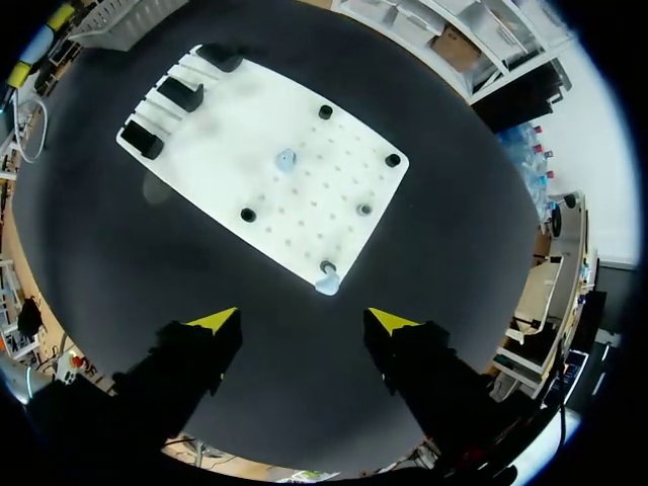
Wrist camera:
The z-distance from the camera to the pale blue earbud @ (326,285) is 15.8 centimeters.
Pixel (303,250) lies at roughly 18.5 centimeters from the camera.
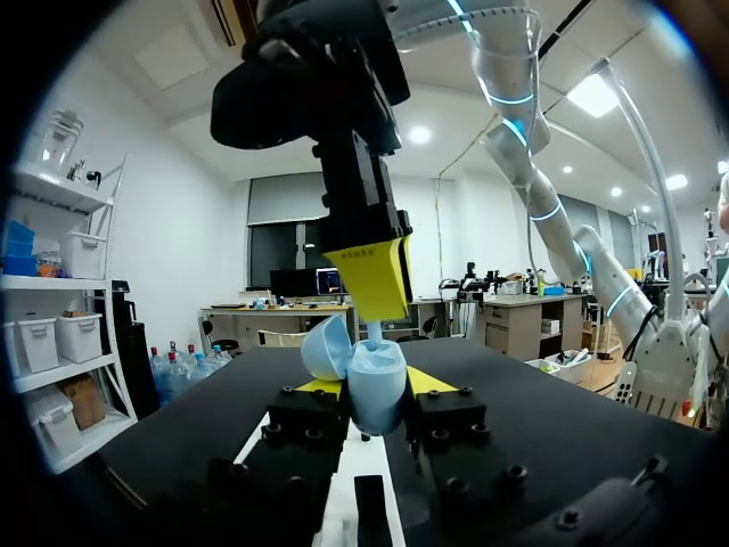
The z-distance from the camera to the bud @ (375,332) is 10.7 centimeters.
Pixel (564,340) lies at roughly 156.7 centimeters from the camera.
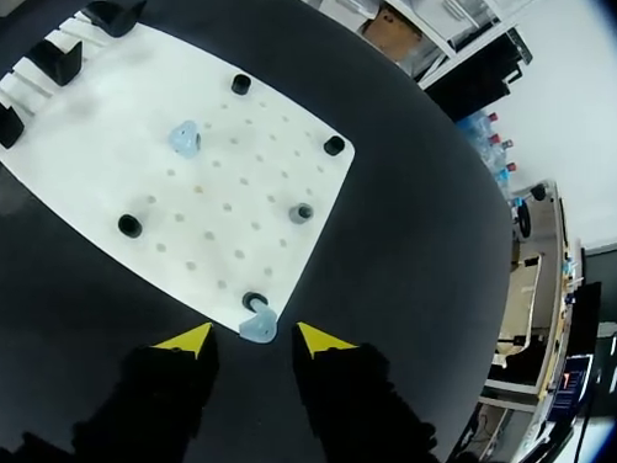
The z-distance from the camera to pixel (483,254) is 29.8 centimeters.
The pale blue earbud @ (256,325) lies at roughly 11.3 centimeters from the camera.
